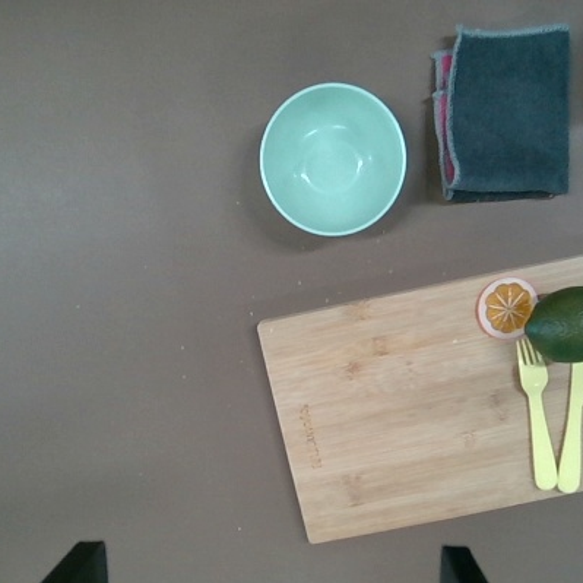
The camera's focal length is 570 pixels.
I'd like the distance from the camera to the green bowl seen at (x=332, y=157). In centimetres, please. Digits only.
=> 50.0
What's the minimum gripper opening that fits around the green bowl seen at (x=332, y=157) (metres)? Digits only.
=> 0.121
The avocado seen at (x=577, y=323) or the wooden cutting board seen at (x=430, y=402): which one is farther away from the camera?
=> wooden cutting board
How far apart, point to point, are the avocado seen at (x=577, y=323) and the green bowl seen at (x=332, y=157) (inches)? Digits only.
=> 10.1
